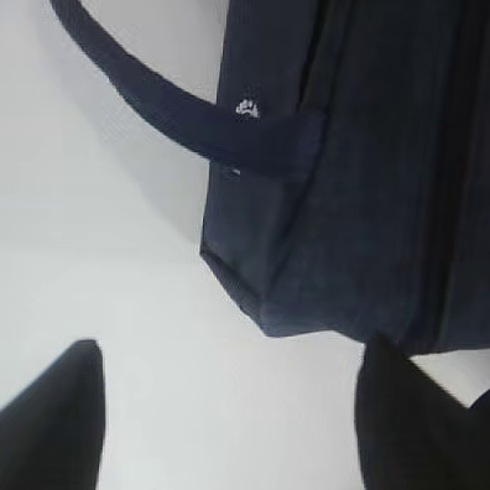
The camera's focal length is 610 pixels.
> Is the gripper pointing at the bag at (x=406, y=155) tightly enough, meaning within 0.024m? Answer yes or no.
no
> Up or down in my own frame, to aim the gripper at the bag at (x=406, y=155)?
It's up in the gripper's frame.
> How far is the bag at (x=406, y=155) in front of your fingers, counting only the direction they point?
Looks like 75mm.
